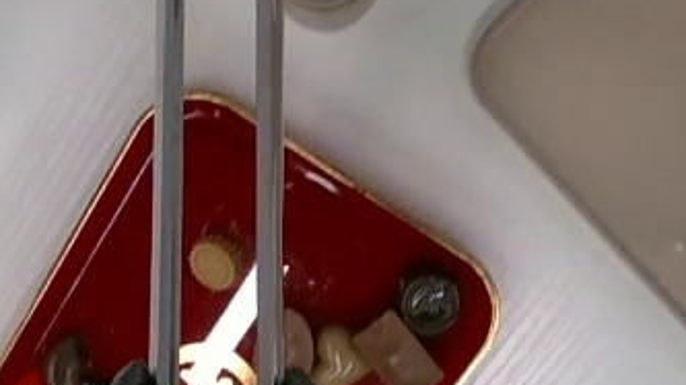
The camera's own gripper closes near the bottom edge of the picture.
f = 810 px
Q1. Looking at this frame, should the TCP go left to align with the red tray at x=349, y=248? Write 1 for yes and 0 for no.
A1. 0

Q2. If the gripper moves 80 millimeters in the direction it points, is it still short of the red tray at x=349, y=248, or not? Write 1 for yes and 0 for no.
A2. 1

